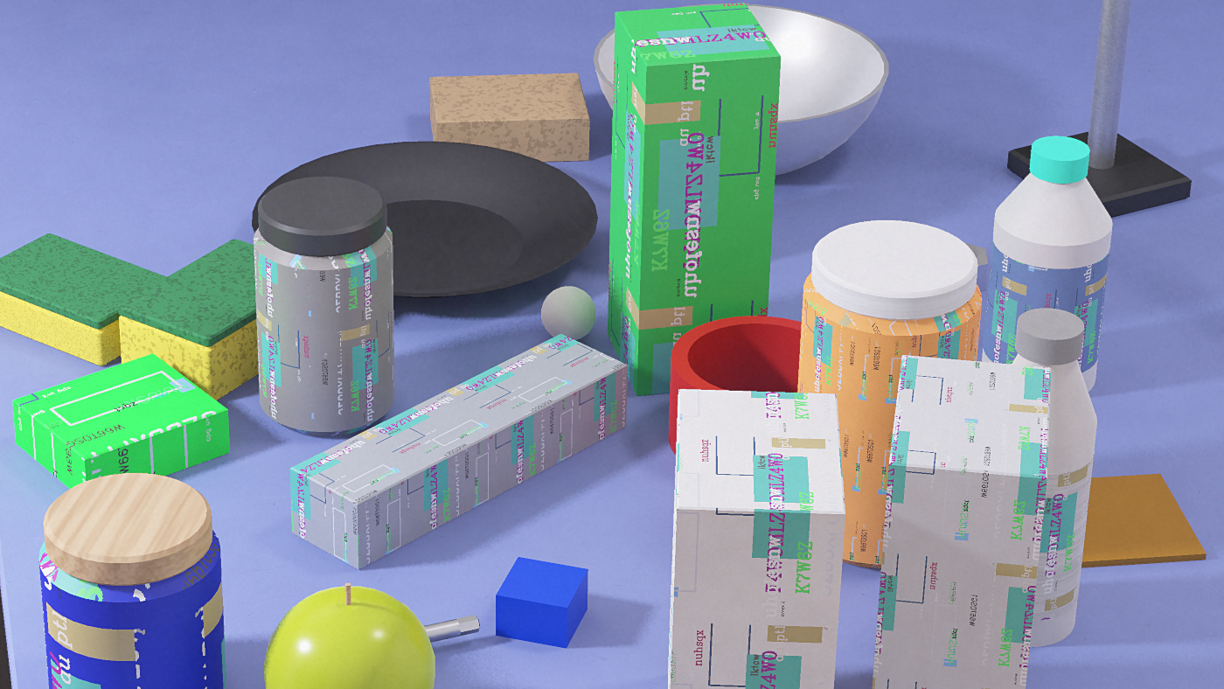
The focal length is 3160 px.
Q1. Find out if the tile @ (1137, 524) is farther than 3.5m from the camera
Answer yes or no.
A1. No

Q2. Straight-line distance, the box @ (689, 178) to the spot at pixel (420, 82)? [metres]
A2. 0.44m

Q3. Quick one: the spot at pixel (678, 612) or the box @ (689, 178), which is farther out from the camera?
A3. The box @ (689, 178)

